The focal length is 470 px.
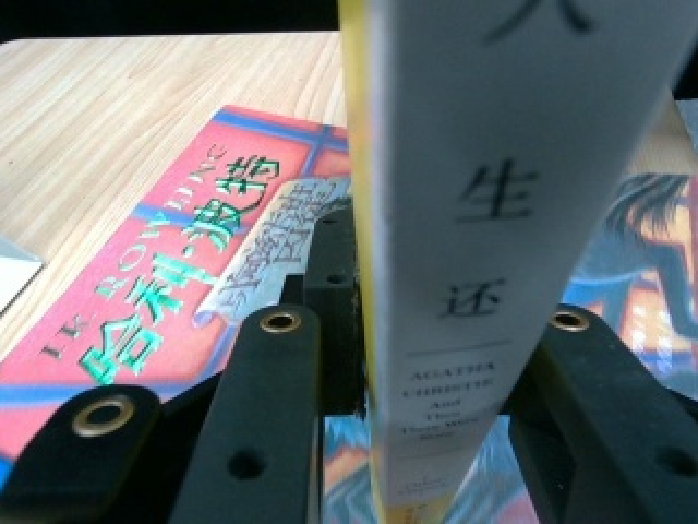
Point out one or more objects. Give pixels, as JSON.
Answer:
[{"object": "book", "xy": [472, 239]}]

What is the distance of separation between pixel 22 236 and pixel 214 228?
0.550ft

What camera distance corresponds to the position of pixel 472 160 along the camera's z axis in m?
0.036

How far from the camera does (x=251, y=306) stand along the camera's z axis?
16.1 cm

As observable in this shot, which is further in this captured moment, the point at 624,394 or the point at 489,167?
the point at 624,394

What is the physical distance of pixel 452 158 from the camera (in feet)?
0.119

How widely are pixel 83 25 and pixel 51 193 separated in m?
1.151

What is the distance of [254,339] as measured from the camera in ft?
0.240

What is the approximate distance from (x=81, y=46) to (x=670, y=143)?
0.501m

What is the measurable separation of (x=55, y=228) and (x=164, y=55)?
0.711 feet

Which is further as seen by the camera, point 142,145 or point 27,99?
point 27,99

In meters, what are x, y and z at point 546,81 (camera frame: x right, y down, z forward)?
(0.014, -0.012, 0.032)

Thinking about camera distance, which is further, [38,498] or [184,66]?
[184,66]

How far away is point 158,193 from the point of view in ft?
0.660

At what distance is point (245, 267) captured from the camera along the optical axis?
17.2 centimetres

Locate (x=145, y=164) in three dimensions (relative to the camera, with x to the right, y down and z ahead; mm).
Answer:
(-133, -64, 312)

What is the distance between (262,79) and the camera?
371 millimetres

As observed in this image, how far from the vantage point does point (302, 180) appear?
198mm
